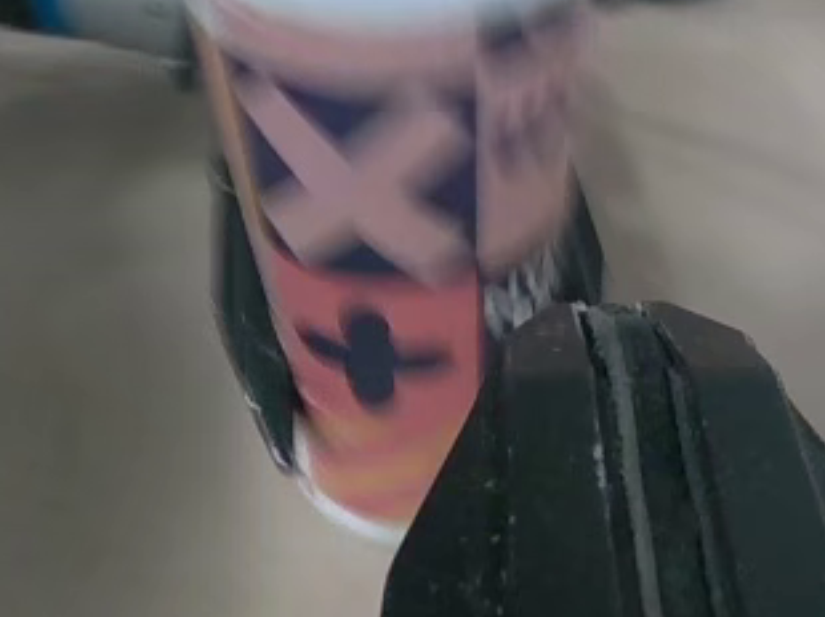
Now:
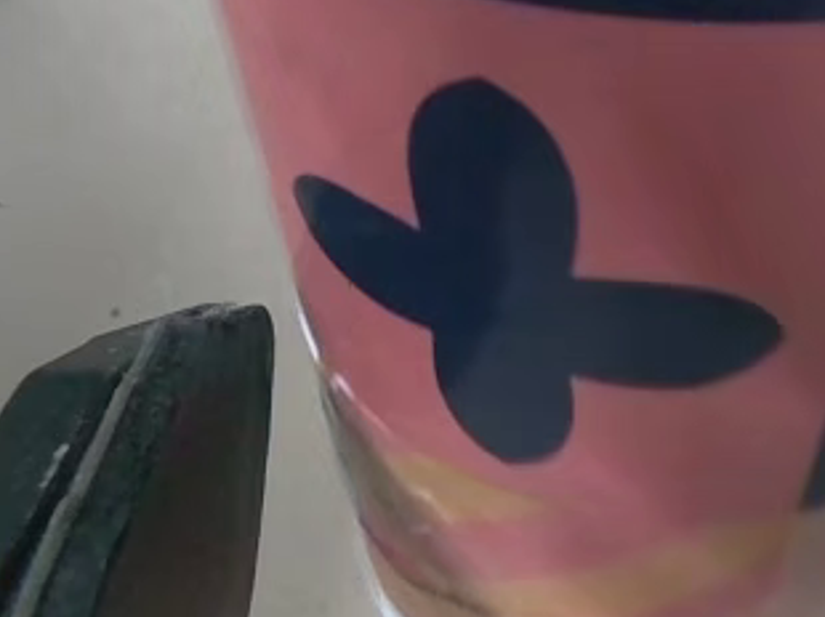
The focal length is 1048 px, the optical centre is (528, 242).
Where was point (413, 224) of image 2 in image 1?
moved
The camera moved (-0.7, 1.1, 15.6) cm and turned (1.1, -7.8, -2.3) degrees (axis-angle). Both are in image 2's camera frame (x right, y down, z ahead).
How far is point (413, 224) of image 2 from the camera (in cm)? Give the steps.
Same point in image 1: it moved, so can't triangulate
Estimated depth ≈ 6.4 cm
